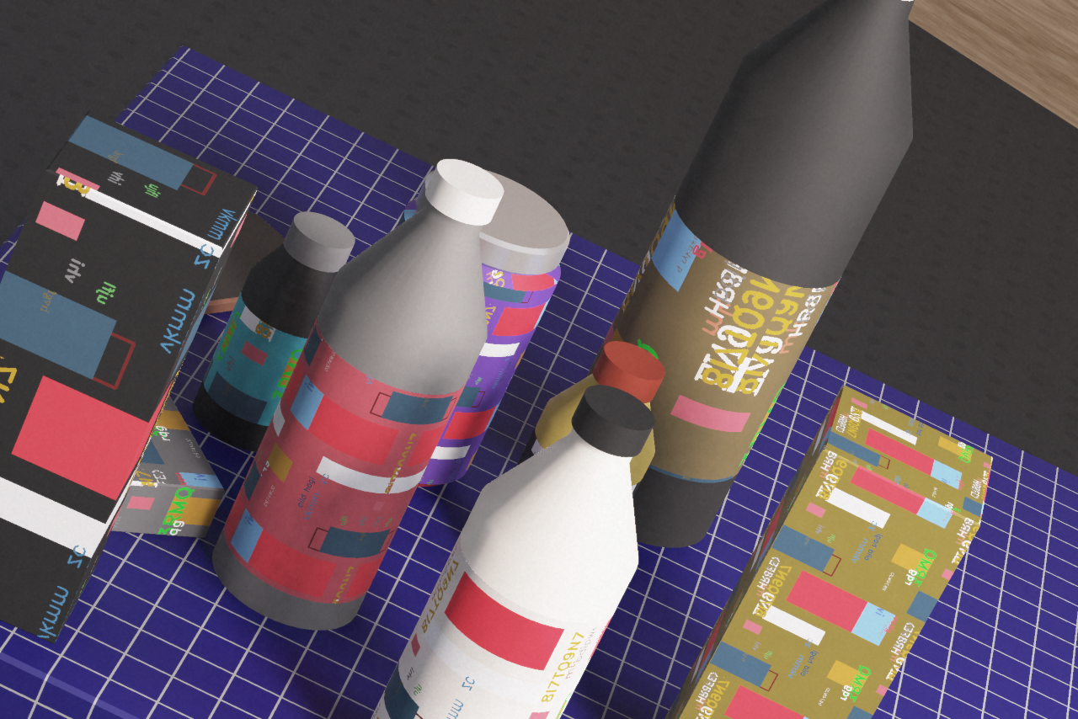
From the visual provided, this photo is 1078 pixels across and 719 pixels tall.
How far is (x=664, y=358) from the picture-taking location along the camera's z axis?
1.65m

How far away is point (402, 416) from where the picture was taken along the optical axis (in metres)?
1.45

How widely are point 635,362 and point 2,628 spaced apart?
319mm

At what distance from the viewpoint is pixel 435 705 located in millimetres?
1384

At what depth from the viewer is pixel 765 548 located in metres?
1.46

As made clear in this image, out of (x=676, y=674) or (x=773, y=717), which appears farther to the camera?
(x=676, y=674)

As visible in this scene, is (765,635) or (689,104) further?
(689,104)

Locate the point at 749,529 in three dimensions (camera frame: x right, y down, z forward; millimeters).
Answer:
(106, 86, 1748)

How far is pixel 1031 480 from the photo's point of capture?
1.93m

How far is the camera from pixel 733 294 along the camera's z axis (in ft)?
5.34

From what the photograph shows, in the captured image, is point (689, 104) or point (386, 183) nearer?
point (386, 183)

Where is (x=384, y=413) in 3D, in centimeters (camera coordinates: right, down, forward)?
(-6.4, 2.3, 145.2)

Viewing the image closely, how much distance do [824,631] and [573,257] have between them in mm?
526

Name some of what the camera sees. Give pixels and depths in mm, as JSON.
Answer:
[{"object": "box", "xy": [96, 346], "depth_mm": 1358}]

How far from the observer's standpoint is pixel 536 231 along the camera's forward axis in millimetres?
1605

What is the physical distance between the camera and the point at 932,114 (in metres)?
4.16

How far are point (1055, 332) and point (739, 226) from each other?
217.9 centimetres

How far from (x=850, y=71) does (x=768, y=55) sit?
0.04 meters
